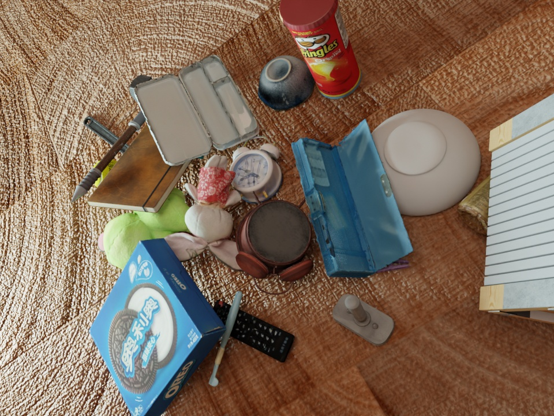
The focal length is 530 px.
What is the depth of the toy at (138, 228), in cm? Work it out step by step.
Edges: (99, 249), (185, 200)
True size ≈ 18.0 cm
Size in the image = √((185 - 99)² + (249 - 200)²) = 99 px
Distance from the camera = focal length × true size / size in the image = 530 × 18.0 / 99 = 96.4 cm
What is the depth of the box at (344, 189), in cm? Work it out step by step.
Edges: (318, 141), (359, 277)
True size ≈ 21.6 cm
Size in the image = √((359 - 318)² + (277 - 141)²) = 142 px
Distance from the camera = focal length × true size / size in the image = 530 × 21.6 / 142 = 80.6 cm
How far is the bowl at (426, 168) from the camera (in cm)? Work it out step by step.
Edges: (406, 110), (444, 210)
True size ≈ 16.3 cm
Size in the image = √((444 - 406)² + (210 - 110)²) = 107 px
Distance from the camera = focal length × true size / size in the image = 530 × 16.3 / 107 = 80.7 cm
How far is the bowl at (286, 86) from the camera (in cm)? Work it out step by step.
Edges: (258, 83), (314, 83)
True size ≈ 10.3 cm
Size in the image = 314 - 258 = 56 px
Distance from the camera = focal length × true size / size in the image = 530 × 10.3 / 56 = 97.5 cm
